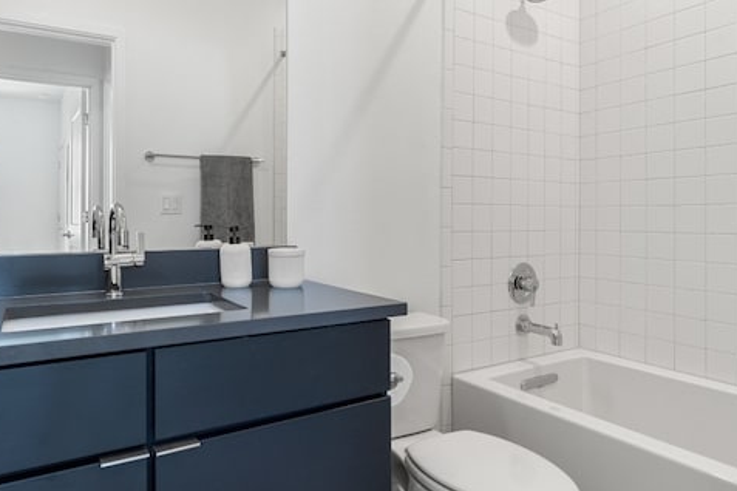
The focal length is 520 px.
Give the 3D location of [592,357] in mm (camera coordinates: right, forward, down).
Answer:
(963, 2391, 481)

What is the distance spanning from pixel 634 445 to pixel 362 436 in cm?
84

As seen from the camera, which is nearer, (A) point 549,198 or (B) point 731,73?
(B) point 731,73

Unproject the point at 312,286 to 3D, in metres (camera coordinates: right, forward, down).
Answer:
(-0.17, 1.54, 0.12)

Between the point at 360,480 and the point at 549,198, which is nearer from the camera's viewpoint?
the point at 360,480

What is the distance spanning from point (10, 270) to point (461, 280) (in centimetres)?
152

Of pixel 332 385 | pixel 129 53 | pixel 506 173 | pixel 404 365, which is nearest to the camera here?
pixel 332 385

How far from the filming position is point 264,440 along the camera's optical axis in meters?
1.05

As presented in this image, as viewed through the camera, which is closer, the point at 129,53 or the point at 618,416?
the point at 129,53

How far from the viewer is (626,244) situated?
7.67 ft

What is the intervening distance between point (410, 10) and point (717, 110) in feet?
3.90

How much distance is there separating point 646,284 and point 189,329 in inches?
78.0

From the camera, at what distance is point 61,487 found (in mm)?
838

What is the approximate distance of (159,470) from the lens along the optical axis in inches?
36.6

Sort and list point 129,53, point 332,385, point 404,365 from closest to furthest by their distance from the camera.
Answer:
1. point 332,385
2. point 129,53
3. point 404,365

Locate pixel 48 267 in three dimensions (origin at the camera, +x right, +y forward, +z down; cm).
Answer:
(-82, 128, 6)

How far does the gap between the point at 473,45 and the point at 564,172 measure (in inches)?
29.4

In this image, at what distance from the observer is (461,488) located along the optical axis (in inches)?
51.8

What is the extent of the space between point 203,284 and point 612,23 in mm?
2068

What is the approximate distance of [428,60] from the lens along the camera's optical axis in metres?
1.97

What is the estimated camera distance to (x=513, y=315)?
227 centimetres

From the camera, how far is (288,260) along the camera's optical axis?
1.49 metres

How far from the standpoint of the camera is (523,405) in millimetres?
1837
